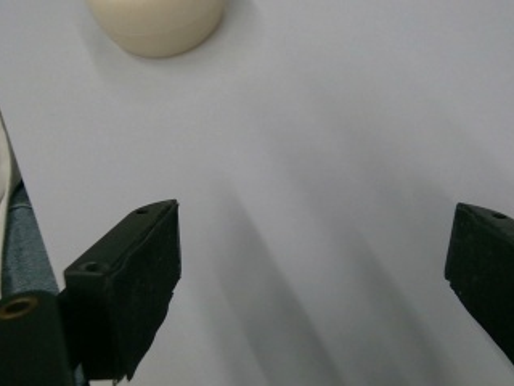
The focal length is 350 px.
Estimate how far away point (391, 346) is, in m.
0.120
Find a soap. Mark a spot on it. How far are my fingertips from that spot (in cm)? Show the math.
Where the fingertips would meet: pixel (306, 213), depth ≈ 11.2 cm
Soap: pixel (156, 24), depth ≈ 15.2 cm
Ahead = object depth − fingertip depth = 15.2 − 11.2 = 4.0 cm
Right of the fingertips ≈ -6.2 cm
Down from the fingertips ≈ -8.0 cm
Straight-line distance = √(ahead² + right² + down²) = √(4.0² + (-6.2)² + (-8.0)²) = 10.9 cm
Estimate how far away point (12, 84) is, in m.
0.175
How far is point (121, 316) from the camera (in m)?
0.065
